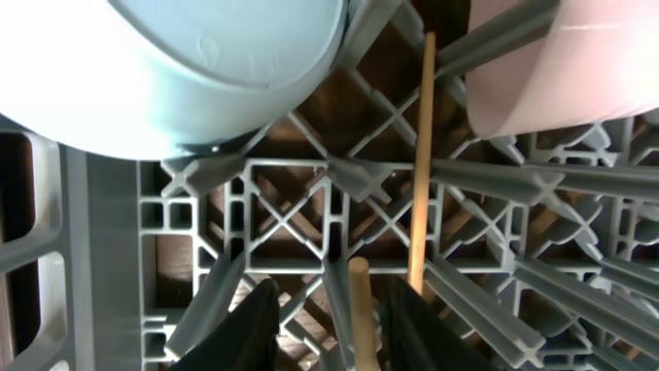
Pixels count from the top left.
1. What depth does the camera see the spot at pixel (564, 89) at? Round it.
8 centimetres
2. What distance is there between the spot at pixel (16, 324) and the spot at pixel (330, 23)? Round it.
21 centimetres
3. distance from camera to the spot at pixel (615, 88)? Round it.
8 centimetres
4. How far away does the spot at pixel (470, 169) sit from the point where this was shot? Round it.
13 centimetres
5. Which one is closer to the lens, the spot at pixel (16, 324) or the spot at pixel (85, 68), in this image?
The spot at pixel (85, 68)
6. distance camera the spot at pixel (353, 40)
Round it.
12 centimetres
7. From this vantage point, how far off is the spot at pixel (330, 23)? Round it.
10 centimetres
